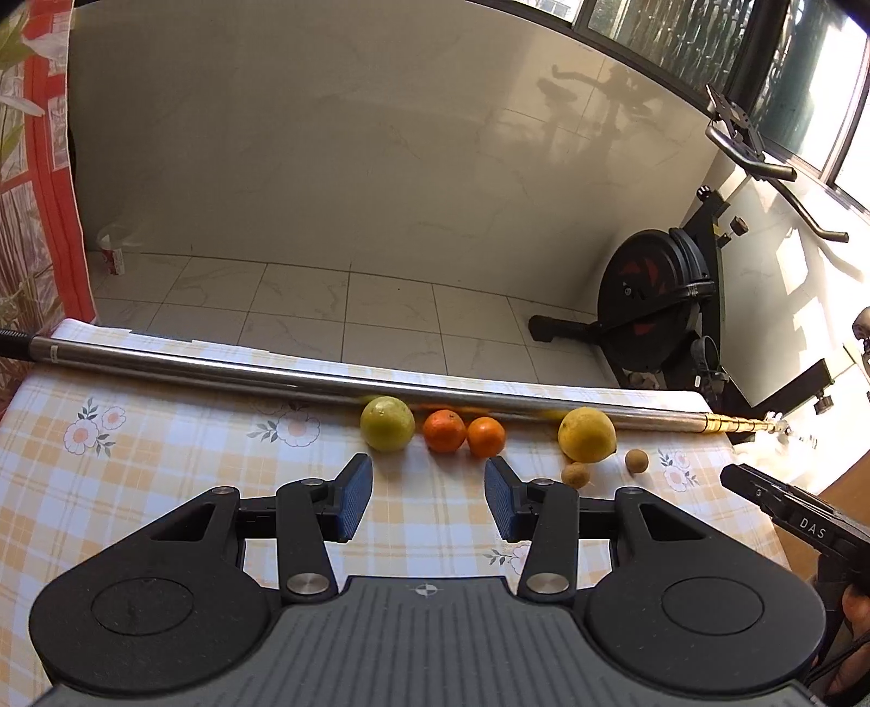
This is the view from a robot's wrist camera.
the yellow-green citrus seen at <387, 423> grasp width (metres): 0.05
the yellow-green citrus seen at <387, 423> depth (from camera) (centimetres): 32
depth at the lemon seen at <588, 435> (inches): 14
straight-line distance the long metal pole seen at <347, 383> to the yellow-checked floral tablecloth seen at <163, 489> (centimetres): 18
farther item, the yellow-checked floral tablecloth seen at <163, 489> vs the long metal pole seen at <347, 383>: long metal pole
